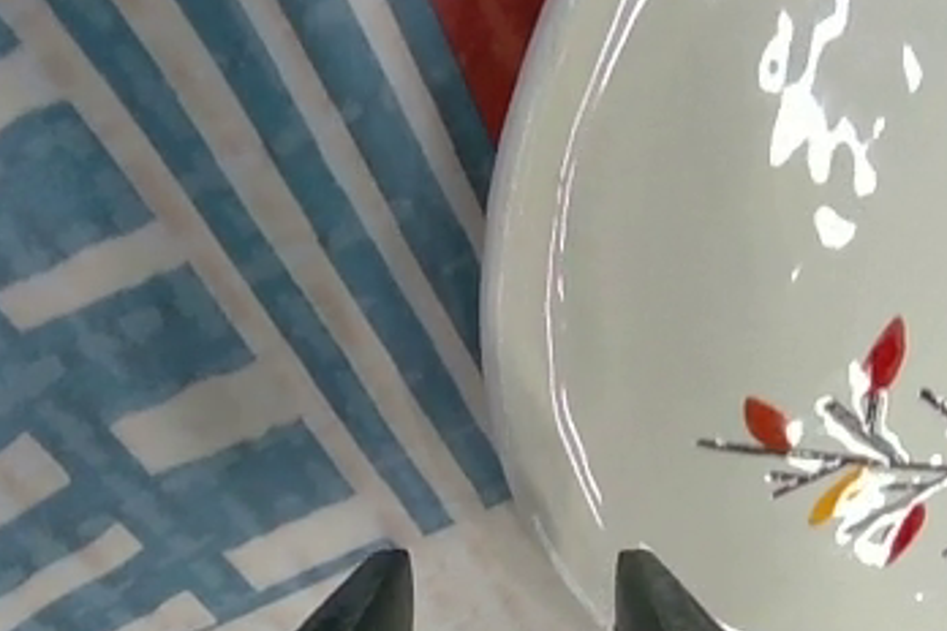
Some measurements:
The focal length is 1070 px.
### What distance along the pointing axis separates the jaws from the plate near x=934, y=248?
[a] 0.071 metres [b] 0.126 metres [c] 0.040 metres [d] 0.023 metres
[c]

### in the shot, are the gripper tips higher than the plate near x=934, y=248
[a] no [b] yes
[a]

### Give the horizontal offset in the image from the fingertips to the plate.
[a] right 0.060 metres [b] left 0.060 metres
[a]

